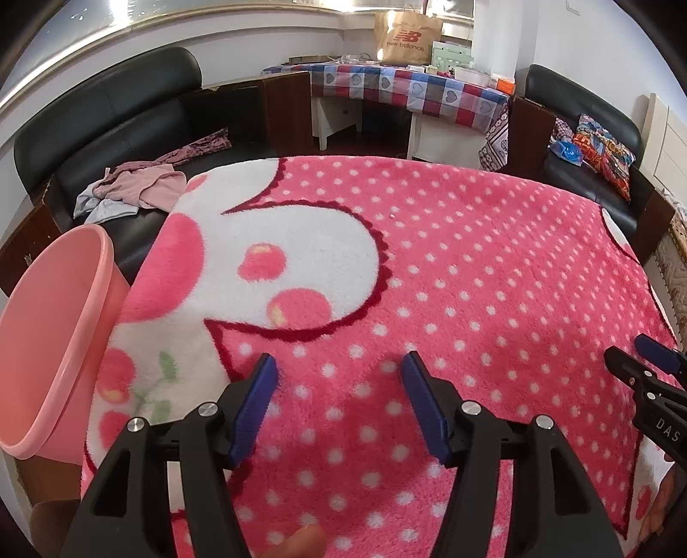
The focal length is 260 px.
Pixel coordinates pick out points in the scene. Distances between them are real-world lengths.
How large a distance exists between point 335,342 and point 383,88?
1.226 metres

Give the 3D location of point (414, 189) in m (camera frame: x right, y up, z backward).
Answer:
(0.060, 0.085, -0.204)

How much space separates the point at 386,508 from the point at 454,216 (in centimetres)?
19.8

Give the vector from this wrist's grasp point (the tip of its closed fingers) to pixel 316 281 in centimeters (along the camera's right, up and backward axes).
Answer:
(-1.4, 4.0, -2.1)

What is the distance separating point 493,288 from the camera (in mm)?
151

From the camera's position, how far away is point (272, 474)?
0.295 feet

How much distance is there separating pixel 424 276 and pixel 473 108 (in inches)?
42.14

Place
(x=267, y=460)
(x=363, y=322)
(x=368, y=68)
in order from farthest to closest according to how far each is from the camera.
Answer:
1. (x=368, y=68)
2. (x=363, y=322)
3. (x=267, y=460)

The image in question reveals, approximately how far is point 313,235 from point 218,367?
0.103 m

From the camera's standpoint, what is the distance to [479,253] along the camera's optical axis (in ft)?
0.552

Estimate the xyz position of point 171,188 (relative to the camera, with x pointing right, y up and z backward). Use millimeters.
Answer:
(-382, 232, -473)

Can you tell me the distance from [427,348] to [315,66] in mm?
1425

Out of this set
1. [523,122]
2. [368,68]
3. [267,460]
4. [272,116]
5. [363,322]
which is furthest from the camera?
[368,68]

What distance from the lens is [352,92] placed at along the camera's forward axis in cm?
99.4

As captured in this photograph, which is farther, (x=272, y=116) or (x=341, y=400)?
(x=272, y=116)

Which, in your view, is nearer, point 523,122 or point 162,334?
point 162,334

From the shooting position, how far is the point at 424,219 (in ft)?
0.615

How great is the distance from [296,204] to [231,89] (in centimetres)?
64.0

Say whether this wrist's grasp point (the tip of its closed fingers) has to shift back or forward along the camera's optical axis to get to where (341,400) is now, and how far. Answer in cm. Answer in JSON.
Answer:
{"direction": "back", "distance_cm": 1.8}

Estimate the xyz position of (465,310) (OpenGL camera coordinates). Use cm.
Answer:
(7.1, -1.1, -14.1)

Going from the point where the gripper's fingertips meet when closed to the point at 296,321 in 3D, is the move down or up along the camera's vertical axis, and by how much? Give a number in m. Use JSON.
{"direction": "up", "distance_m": 0.019}

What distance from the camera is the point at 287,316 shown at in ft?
0.450

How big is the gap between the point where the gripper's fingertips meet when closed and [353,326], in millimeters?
19

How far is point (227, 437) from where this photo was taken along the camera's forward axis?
6.5 centimetres

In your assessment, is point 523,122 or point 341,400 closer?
point 341,400

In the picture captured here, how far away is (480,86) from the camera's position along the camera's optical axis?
0.729 m

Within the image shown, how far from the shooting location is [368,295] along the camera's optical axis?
0.147 meters
